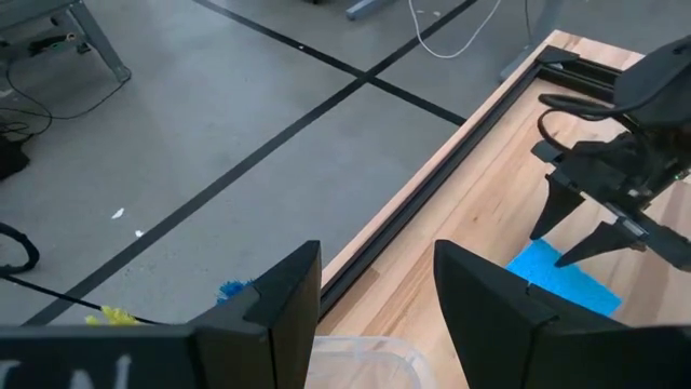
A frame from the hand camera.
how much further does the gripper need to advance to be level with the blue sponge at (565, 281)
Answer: 237 mm
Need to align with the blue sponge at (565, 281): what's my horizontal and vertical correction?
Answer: right: 232 mm, then down: 165 mm
